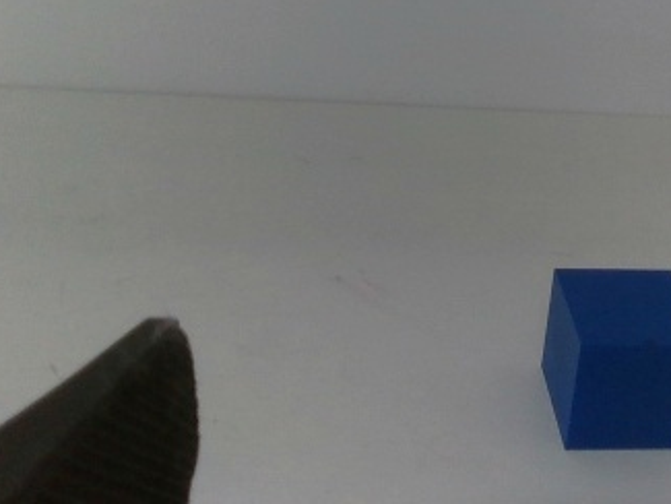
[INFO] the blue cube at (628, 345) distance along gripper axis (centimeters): 18.6
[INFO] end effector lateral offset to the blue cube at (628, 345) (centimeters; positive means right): 6.3
